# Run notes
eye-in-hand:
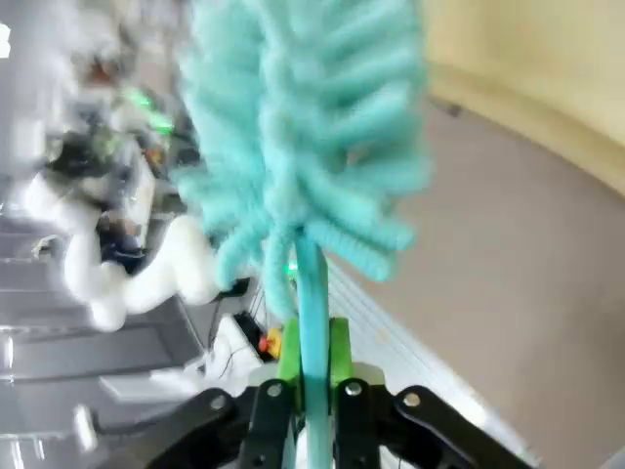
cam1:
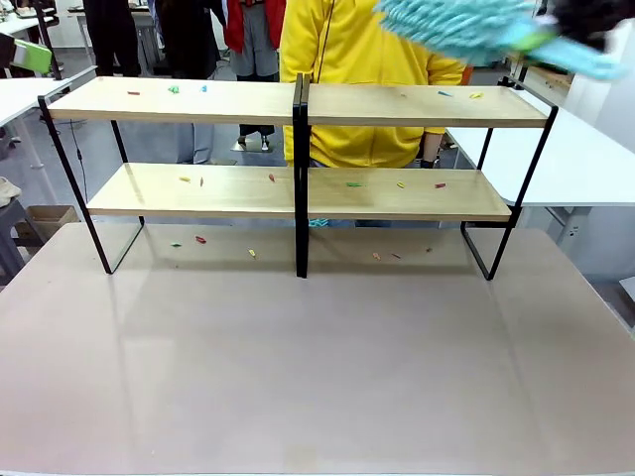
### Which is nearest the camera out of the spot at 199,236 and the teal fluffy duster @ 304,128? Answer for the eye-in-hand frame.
Closer: the teal fluffy duster @ 304,128

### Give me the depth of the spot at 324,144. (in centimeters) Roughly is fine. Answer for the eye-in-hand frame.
9 centimetres from the camera.

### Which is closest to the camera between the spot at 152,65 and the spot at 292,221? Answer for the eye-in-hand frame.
The spot at 292,221 is nearer.

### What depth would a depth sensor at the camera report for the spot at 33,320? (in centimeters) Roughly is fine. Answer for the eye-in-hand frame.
Around 306 centimetres.

